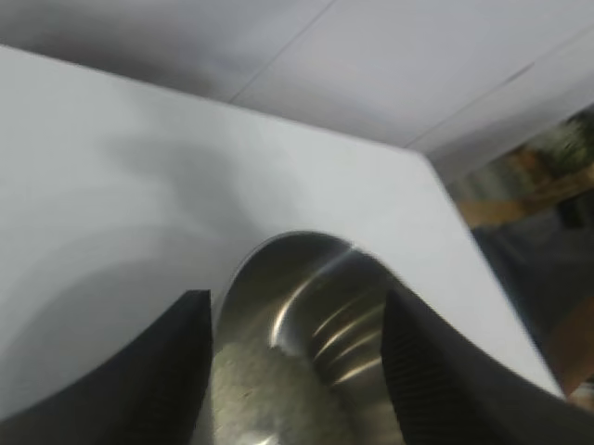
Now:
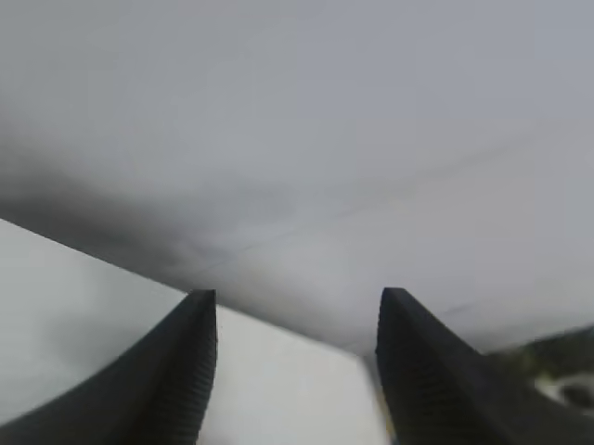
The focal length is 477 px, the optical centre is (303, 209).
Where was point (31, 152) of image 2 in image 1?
out of view
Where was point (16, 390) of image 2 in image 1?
[53, 204]
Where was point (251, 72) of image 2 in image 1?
out of view
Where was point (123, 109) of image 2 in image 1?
out of view
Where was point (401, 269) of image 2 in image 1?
[426, 77]
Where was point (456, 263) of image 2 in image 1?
[485, 60]
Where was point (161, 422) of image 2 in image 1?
on the gripper
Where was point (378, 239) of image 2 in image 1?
[399, 38]
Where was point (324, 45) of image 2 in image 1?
out of view
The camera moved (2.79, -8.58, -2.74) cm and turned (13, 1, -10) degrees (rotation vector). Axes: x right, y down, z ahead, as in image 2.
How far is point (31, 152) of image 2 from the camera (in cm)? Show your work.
In image 1: out of view, so can't triangulate
Depth ≈ 39.4 cm
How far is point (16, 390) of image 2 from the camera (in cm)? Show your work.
In image 1: (53, 204)
Lens distortion: small
With the camera's turn undone = (53, 204) rotated by (-13, -1, 10) degrees = (34, 268)
Parallax in y = 268 − 390 = -122 px
Pixels from centre = 268 − 209 = 59 px
Depth = (focal length × move down − pixels from centre × move ahead) ÷ parallax = (477 × (-8.58) − 59 × (-2.74)) ÷ (-122) = (-4092.66 − (-161.66)) ÷ (-122) = -3931 ÷ (-122) = 32.2 cm
